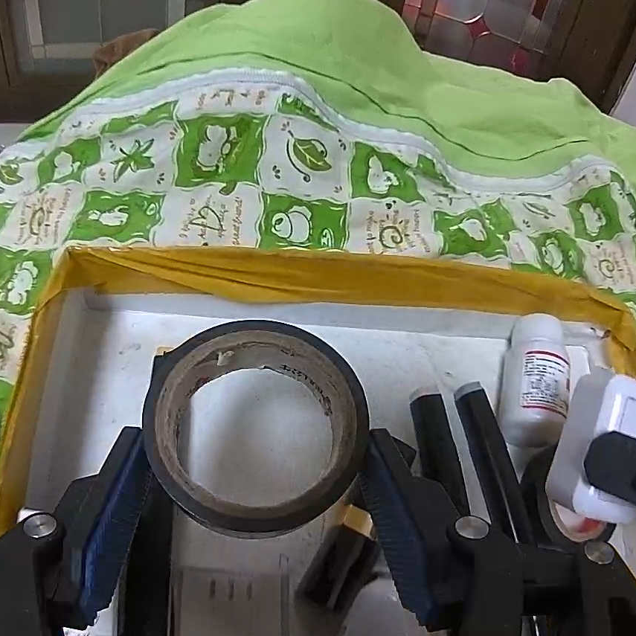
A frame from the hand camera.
- Is the breadth of the black tape roll @ <237, 345> smaller than 0.08 m?
- yes
- For this image, determine the depth of the black tape roll @ <237, 345>. Answer in a sentence.
- The distance between the lens and the black tape roll @ <237, 345> is 0.124 m.
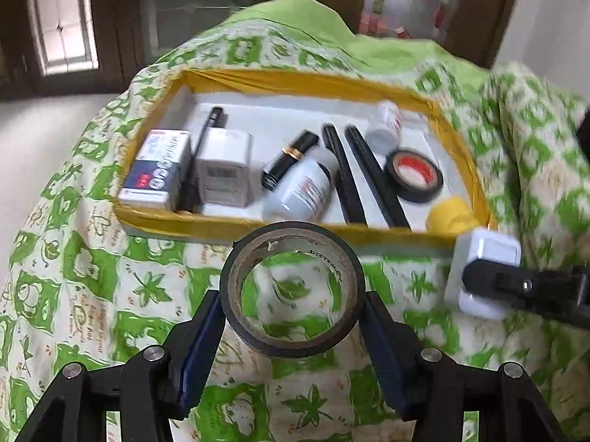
- Is the breadth of the small box @ <222, 164> smaller than 0.09 m?
- yes
- For this image, determine the depth of the small box @ <222, 164>. Answer in a sentence.
- The distance between the lens and the small box @ <222, 164> is 0.189 m.
